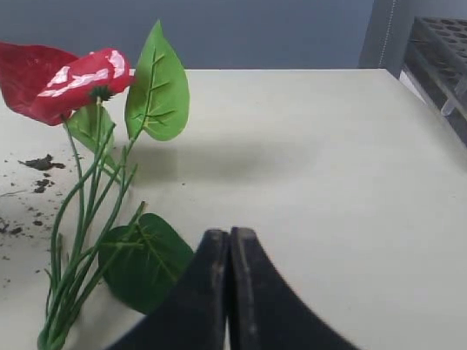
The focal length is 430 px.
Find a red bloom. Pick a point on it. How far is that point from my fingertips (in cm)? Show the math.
Where the fingertips would meet: pixel (229, 258), depth ≈ 12.0 cm
Red bloom: pixel (46, 82), depth ≈ 45.0 cm
Forward = object depth - fingertip depth = 45.0 - 12.0 = 33.0 cm
Right of the fingertips ≈ -19.3 cm
Down from the fingertips ≈ -9.7 cm
Total distance = √(forward² + right² + down²) = √(33.0² + (-19.3)² + (-9.7)²) = 39.4 cm
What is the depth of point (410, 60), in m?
0.691
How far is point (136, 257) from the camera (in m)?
0.339
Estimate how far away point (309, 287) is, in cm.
35.0
